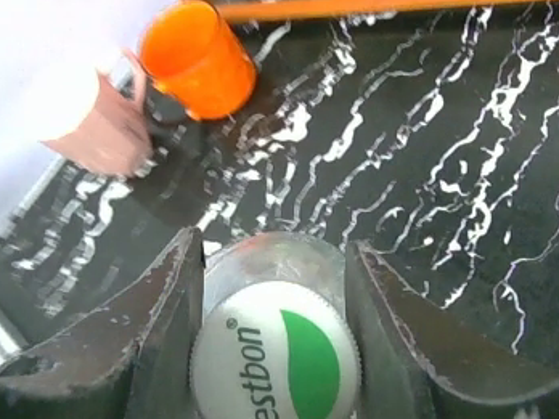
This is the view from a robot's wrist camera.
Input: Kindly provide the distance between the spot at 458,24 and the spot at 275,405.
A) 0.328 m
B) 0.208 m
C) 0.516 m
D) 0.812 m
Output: C) 0.516 m
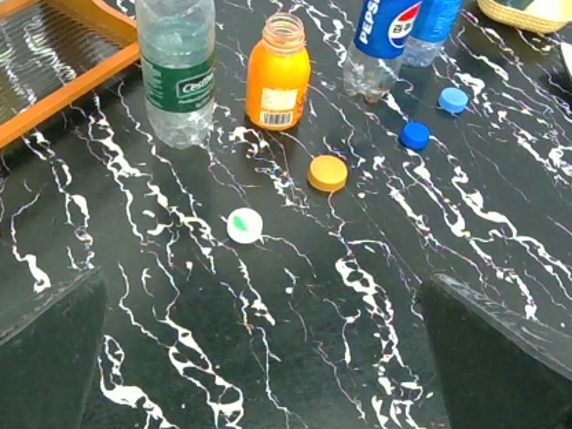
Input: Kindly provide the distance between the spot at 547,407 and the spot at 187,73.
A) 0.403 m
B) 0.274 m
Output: A) 0.403 m
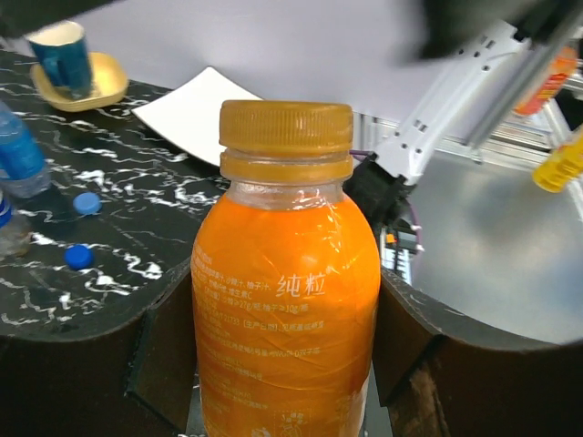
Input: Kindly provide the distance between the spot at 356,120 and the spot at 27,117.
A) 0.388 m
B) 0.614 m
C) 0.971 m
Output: B) 0.614 m
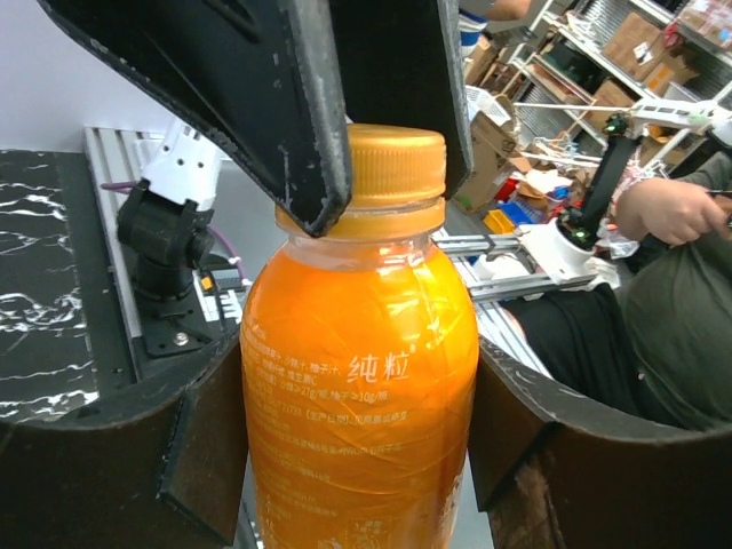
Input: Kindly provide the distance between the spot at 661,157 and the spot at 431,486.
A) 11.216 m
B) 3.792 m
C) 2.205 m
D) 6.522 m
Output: B) 3.792 m
